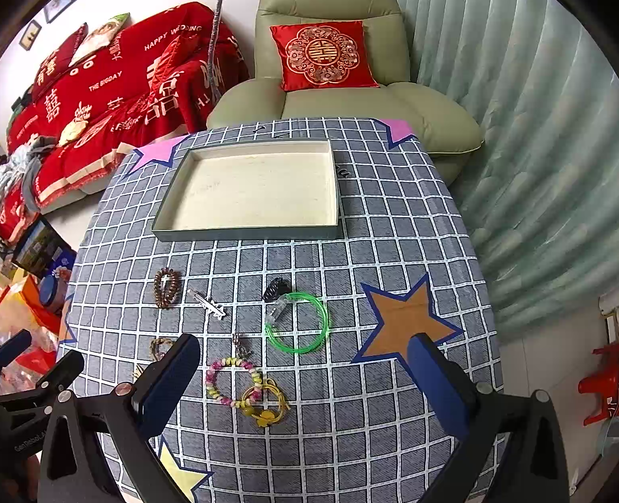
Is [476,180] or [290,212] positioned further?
[476,180]

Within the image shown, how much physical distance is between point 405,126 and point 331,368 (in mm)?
564

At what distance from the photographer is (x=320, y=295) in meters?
0.317

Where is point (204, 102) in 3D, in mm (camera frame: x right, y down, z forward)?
(-399, -587, 768)

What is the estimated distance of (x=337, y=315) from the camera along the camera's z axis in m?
0.303

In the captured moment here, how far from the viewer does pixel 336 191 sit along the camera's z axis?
368mm

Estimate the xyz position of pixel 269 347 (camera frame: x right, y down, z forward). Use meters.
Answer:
(-0.048, 0.117, 0.283)

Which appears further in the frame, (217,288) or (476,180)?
(476,180)

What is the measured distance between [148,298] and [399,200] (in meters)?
0.442

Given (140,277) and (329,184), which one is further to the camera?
(329,184)

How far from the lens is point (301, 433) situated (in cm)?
22.8

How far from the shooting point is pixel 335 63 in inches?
31.72

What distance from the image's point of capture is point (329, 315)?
0.992ft

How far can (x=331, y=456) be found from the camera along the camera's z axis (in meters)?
0.212

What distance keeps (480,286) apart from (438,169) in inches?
24.61

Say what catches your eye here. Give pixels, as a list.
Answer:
- yellow corded bracelet (265,401)
- pastel beaded bracelet (229,379)
- translucent green bangle (297,323)

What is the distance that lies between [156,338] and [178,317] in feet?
0.157

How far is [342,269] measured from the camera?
33.6cm
